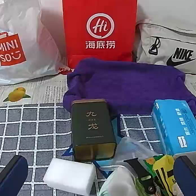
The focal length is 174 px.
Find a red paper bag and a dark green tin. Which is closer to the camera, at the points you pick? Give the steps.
Red paper bag: pixel (99, 26), depth: about 50.4 cm
Dark green tin: pixel (93, 130), depth: about 32.6 cm
Depths: 32.6 < 50.4
Answer: dark green tin
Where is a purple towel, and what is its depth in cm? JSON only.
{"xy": [129, 86], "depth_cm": 52.9}
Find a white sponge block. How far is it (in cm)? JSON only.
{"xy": [69, 176], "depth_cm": 27.4}
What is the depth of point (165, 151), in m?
0.346
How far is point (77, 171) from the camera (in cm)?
28.0
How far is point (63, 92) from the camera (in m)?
0.505
